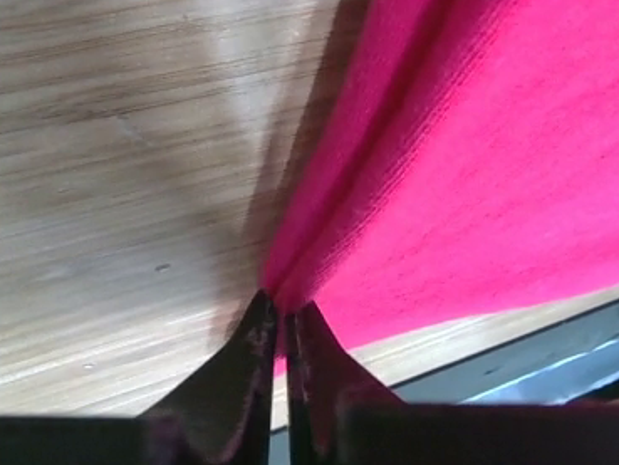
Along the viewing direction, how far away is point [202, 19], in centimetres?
7.5 cm
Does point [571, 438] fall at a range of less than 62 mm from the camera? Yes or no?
Yes
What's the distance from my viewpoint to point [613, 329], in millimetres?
435 mm
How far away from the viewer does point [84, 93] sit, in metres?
0.077 m
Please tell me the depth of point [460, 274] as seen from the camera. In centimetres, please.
18.0 cm
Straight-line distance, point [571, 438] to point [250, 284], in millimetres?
117 mm
